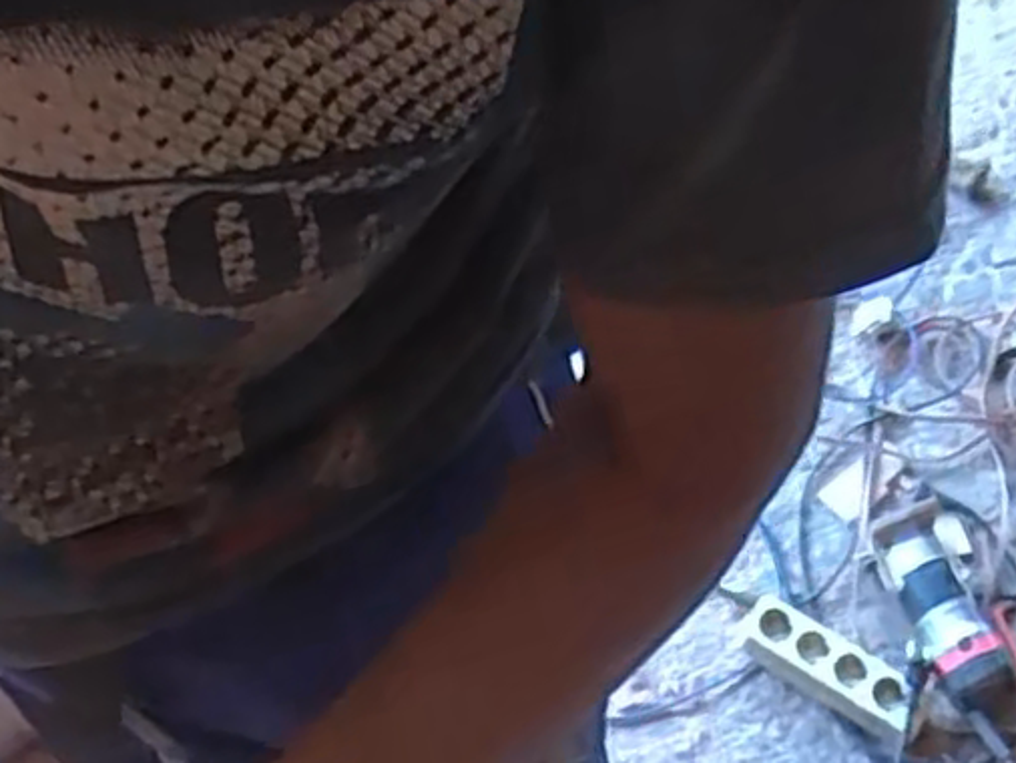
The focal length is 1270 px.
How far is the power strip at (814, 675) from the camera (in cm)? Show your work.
Edges: (719, 589), (907, 705)
True size ≈ 23.0 cm
Size in the image = √((907 - 719)² + (705 - 589)²) = 221 px
Distance = focal length × true size / size in the image = 1270 × 23.0 / 221 = 132.2 cm
